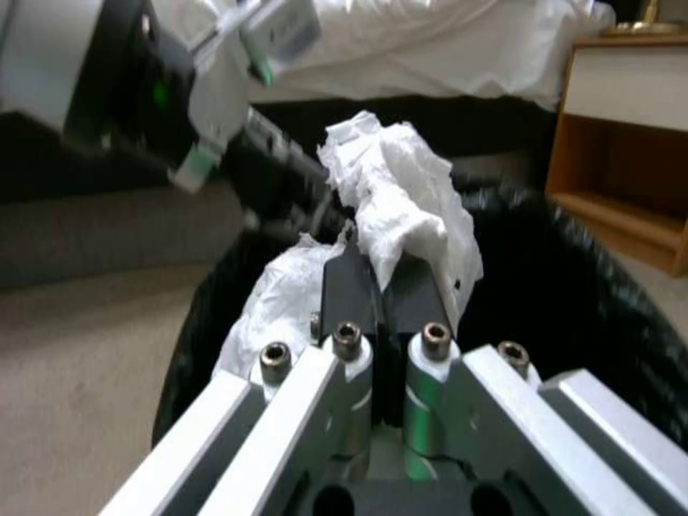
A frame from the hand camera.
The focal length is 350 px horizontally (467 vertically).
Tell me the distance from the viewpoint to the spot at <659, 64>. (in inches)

The camera sees the spot at <659, 64> at a depth of 33.0 in.

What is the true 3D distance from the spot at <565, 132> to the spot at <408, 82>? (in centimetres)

The real-world distance between the spot at <565, 132> and the spot at <408, 82> is approximately 61.8 cm.

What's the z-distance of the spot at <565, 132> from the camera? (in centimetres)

In this image, the depth of the spot at <565, 132> is roughly 111.1 cm.

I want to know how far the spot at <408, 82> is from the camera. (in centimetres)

The depth of the spot at <408, 82> is 84.4 cm.

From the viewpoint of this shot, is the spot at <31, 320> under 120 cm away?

yes

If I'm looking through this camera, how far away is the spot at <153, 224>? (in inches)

The z-distance from the camera to the spot at <153, 224> is 32.7 in.

